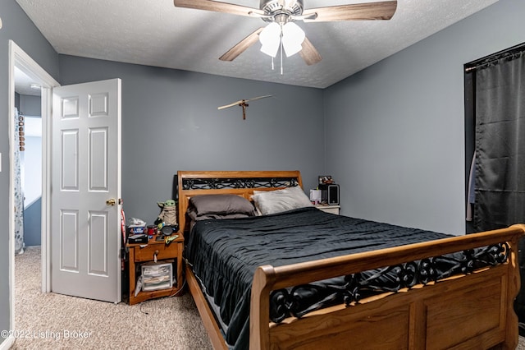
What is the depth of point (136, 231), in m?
2.723
